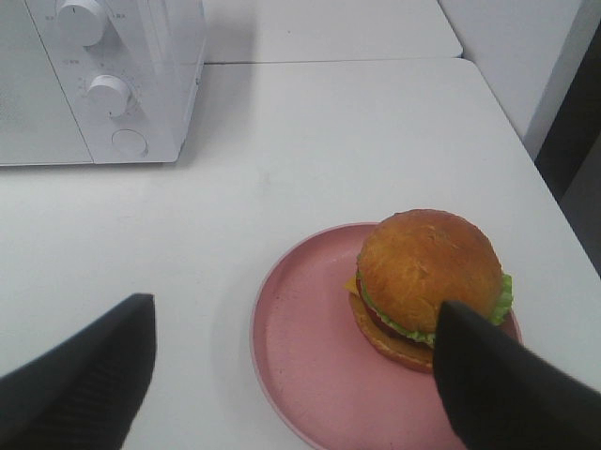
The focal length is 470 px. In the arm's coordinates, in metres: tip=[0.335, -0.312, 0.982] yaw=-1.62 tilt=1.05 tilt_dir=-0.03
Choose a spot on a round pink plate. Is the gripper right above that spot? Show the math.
Round pink plate: at (310, 367)
Spot straight below the gripper: below the image
Gap right in the image ≈ 0.009 m
Gap up in the image ≈ 0.085 m
Image right, in the arm's axes = (cos(yaw), sin(yaw)) = (cos(-1.62), sin(-1.62)) = (-0.049, -0.999)
Image up, in the arm's axes = (-sin(yaw), cos(yaw)) = (0.999, -0.049)
Move = gap right × image right + gap up × image up = 0.009 × (-0.049, -0.999) + 0.085 × (0.999, -0.049) = (0.084, -0.013) m
New position = tip + move = (0.335, -0.312) + (0.084, -0.013) = (0.419, -0.325) m
Distance to move = √(0.084² + (-0.013)²) = 0.085 m
Lined up (within 0.02 m)? 0.085 ≥ 0.02, so no
